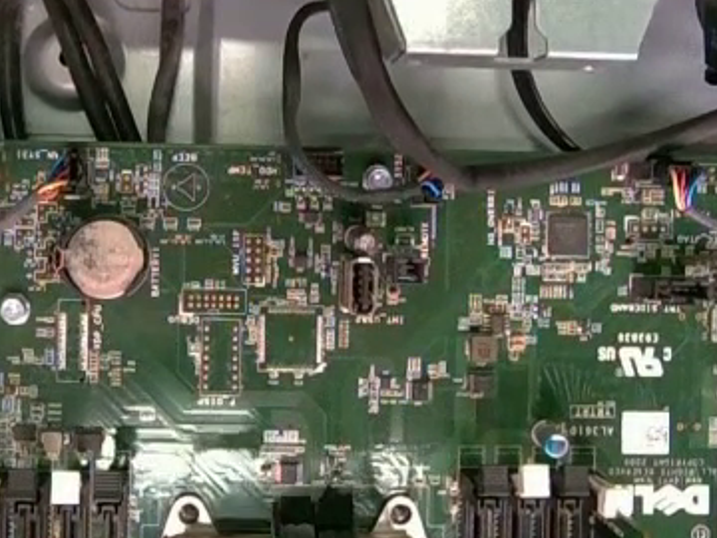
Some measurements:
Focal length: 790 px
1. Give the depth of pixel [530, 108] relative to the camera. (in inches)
Estimated at 8.7 in.
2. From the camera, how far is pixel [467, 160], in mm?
Roughly 215 mm.
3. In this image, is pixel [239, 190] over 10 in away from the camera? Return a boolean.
False
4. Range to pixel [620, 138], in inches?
Looks like 9.3 in.
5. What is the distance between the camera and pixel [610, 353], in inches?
I'd say 8.9 in.
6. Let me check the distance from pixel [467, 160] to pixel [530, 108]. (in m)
Around 0.024 m.
